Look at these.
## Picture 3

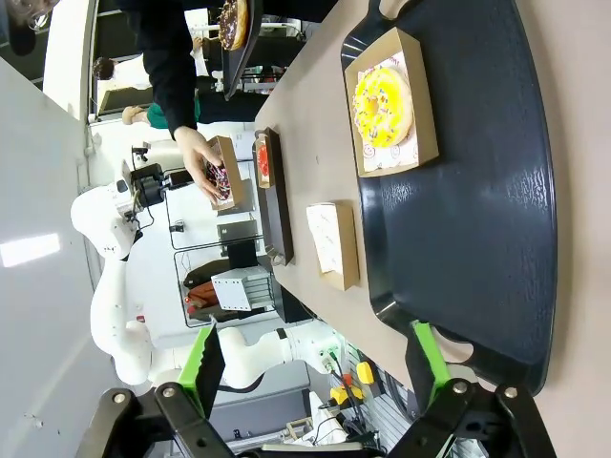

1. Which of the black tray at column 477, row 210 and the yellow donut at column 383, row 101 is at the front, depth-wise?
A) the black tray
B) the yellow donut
A)
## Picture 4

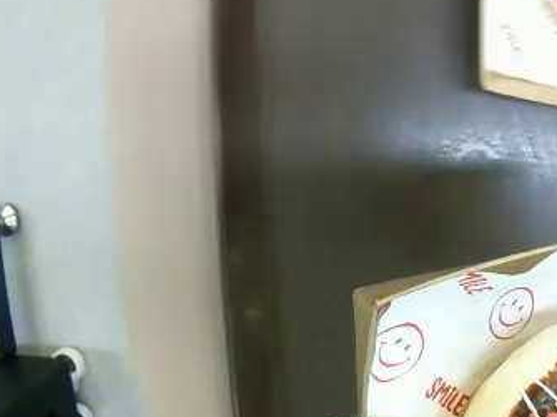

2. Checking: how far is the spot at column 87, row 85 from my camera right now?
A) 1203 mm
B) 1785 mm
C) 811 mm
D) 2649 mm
A)
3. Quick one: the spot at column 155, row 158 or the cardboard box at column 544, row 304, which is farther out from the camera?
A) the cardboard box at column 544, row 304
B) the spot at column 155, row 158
B)
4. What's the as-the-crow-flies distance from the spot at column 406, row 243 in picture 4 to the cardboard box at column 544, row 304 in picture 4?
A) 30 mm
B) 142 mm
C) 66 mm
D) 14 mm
B)
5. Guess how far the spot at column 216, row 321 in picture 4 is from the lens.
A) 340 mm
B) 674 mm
A)
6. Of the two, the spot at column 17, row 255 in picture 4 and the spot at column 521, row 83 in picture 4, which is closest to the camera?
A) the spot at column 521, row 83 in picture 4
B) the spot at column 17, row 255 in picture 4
A)
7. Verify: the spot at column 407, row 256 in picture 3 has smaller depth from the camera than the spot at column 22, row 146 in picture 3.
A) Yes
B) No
A)
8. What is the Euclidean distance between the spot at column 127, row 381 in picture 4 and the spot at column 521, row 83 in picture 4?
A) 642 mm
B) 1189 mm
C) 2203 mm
B)
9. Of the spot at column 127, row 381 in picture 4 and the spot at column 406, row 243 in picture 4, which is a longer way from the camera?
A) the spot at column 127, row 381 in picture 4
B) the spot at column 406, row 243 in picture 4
A)
